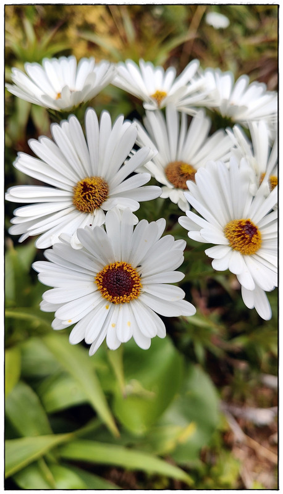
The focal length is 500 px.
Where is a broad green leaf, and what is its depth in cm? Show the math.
Location: (121, 458)
Edges: (63, 446), (190, 478)
Apparent span = √((190 - 63)² + (478 - 446)²) = 131 px
Actual span ≈ 6.7 cm
Distance from the camera = focal length · actual span / apparent span = 500 · 6.7 / 131 = 25.6 cm
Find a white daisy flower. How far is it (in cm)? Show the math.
Location: (235, 228)
Edges: (208, 164), (270, 316)
Apparent span = √((270 - 208)² + (316 - 164)²) = 164 px
Actual span ≈ 5.9 cm
Distance from the camera = focal length · actual span / apparent span = 500 · 5.9 / 164 = 18.0 cm
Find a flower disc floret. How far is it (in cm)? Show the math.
Location: (118, 283)
Edges: (96, 275), (140, 290)
Apparent span = √((140 - 96)² + (290 - 275)²) = 46 px
Actual span ≈ 1.6 cm
Distance from the camera = focal length · actual span / apparent span = 500 · 1.6 / 46 = 17.4 cm
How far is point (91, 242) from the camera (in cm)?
17.2
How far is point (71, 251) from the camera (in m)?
0.173
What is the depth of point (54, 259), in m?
0.172
